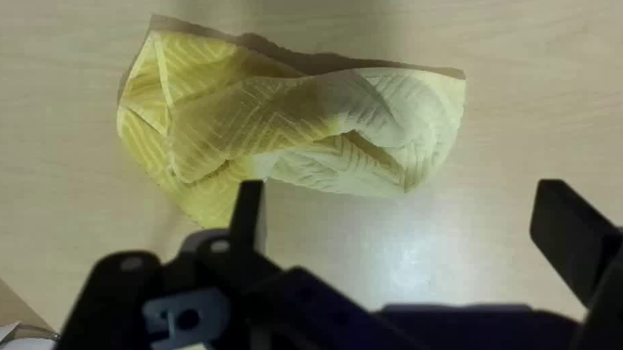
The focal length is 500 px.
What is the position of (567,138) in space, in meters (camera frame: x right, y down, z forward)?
(0.268, -0.039, 0.521)

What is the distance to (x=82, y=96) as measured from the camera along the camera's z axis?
0.555 m

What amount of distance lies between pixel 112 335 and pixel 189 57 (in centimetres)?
45.6

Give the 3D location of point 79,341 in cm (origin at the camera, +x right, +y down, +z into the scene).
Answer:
(-4.0, 2.9, 8.7)

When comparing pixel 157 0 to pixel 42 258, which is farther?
pixel 42 258

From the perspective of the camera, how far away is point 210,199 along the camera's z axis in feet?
1.783

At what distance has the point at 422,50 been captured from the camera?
50.1 centimetres

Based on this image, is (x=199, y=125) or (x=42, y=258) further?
(x=42, y=258)

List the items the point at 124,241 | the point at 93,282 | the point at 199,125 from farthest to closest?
the point at 124,241
the point at 199,125
the point at 93,282

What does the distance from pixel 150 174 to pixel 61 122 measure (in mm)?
120

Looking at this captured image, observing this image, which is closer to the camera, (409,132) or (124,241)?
(409,132)

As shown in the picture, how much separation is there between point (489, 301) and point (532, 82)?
0.849 ft

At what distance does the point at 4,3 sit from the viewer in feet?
1.728

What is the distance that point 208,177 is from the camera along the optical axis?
0.529 meters

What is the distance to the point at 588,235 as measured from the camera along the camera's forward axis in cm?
13.1

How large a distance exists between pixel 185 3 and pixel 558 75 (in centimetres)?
38.7

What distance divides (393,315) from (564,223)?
7.4cm

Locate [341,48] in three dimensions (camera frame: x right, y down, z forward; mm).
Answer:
(31, -131, 508)

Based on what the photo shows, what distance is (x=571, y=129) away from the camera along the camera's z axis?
0.517m

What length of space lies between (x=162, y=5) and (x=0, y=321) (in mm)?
493

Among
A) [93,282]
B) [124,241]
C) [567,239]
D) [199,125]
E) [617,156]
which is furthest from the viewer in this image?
[124,241]

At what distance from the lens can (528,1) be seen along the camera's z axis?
1.559ft

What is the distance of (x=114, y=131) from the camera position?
1.861ft
